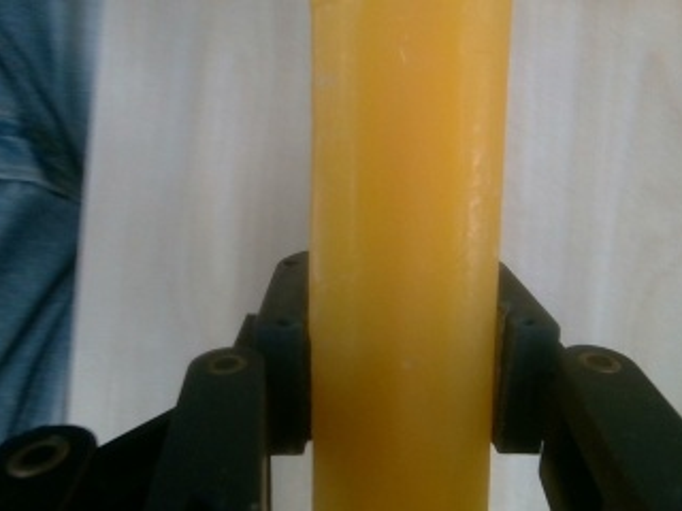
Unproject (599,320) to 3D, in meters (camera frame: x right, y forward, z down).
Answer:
(0.111, 0.197, 0.028)

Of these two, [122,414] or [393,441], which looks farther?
[122,414]

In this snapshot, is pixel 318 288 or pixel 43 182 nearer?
pixel 318 288

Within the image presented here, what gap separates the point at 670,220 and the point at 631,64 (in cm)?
6.8

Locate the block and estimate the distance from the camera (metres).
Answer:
[403,213], 0.071 metres

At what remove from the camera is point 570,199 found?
196 millimetres

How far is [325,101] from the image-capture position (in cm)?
7.2

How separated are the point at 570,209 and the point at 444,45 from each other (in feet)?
0.502

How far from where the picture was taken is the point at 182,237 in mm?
205

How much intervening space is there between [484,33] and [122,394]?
0.207 meters

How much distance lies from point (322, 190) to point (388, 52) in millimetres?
23

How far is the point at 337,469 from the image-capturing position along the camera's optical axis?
0.262ft

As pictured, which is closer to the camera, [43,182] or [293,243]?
[293,243]

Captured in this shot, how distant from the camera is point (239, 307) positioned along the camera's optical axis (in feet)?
0.671

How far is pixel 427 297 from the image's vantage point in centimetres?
7.3

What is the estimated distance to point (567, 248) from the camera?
19.7 centimetres

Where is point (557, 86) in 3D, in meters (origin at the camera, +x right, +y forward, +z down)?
(0.092, 0.194, -0.072)

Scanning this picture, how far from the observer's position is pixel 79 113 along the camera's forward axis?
24.3cm
